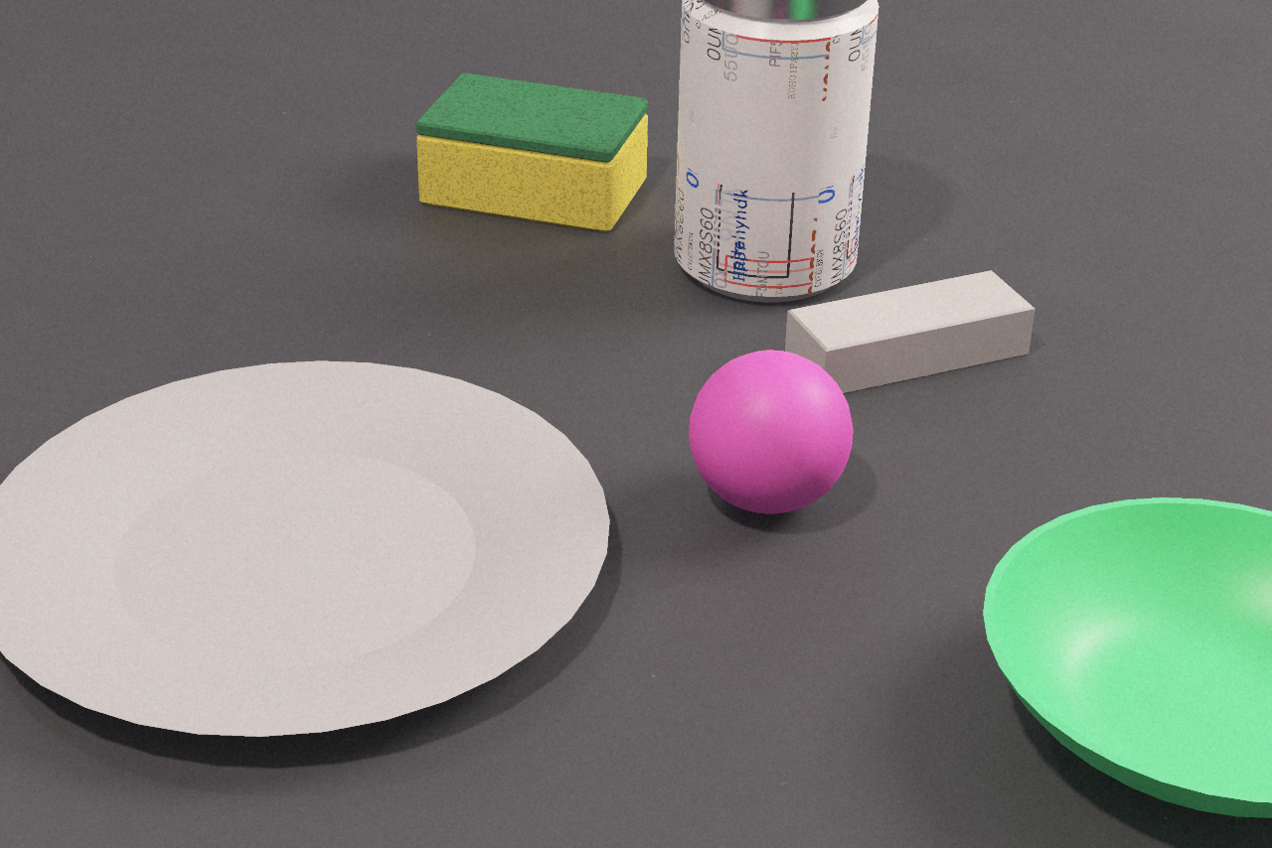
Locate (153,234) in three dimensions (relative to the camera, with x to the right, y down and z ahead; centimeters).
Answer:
(-20.8, -8.2, 88.6)

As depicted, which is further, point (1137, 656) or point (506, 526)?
point (506, 526)

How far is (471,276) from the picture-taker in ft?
2.821

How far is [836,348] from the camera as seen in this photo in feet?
2.537

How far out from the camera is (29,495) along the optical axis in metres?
0.697

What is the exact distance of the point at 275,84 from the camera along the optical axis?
102.1 cm

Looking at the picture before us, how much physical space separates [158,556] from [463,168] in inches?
10.85

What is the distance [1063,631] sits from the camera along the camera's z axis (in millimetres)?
650

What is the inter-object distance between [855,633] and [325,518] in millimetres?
186

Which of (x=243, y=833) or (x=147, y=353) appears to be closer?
(x=243, y=833)

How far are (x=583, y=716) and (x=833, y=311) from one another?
0.766ft

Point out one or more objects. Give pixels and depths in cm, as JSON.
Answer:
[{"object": "plate", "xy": [293, 548], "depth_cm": 69.1}, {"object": "block", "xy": [912, 331], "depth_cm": 78.4}]

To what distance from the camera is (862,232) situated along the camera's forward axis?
35.41 inches

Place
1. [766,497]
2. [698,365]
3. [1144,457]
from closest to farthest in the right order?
[766,497] → [1144,457] → [698,365]

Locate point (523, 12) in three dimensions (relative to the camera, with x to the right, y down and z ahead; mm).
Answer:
(-61, -222, 1108)

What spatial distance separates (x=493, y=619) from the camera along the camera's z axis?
649 mm

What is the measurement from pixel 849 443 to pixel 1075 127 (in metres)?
0.359

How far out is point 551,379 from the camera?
792 millimetres
